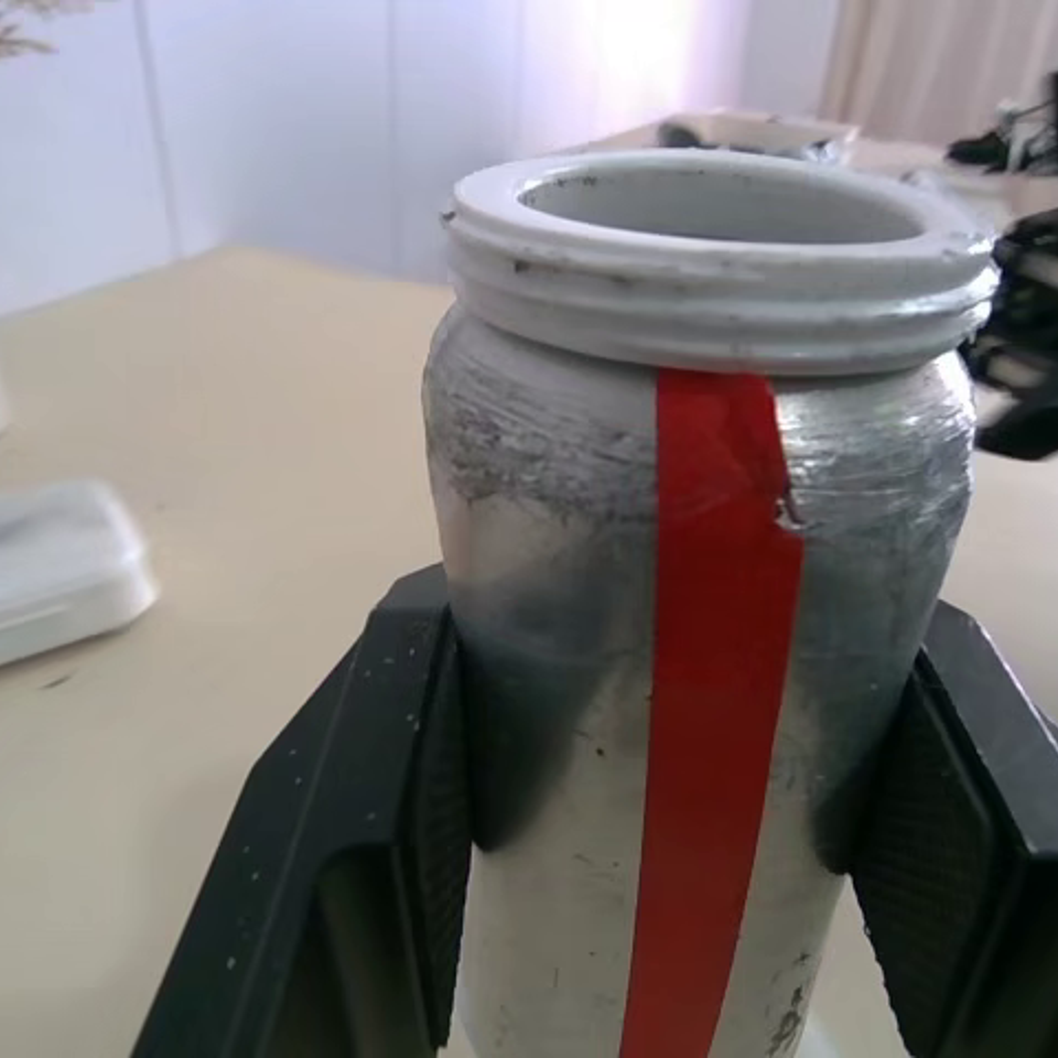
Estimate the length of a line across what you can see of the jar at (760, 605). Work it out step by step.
True span ≈ 3.8 cm
Edges: (452, 605), (933, 605)
Apparent span = 933 − 452 = 481 px
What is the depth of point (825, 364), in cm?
5.8
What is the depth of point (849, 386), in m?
0.060
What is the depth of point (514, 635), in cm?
6.7
